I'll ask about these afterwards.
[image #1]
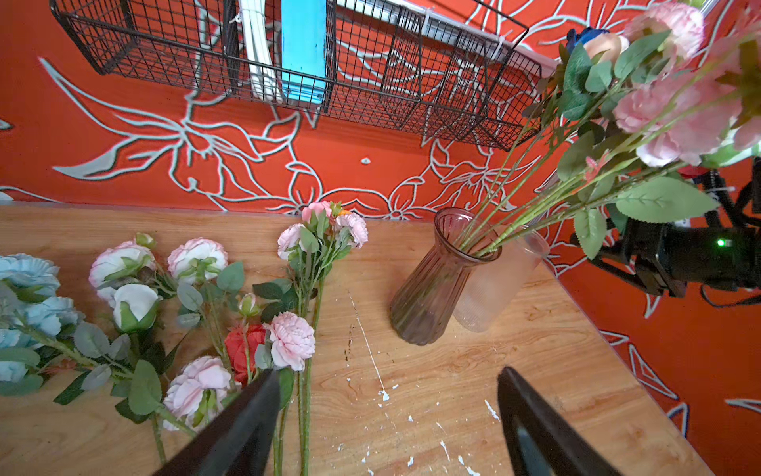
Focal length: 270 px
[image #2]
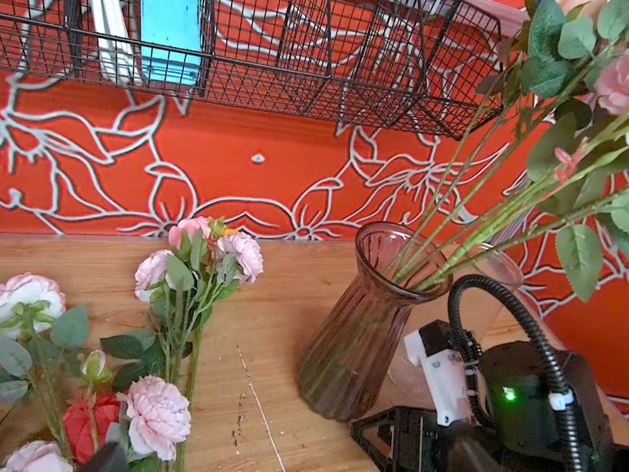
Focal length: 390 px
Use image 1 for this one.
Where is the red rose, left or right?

left

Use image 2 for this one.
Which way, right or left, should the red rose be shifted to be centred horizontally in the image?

right

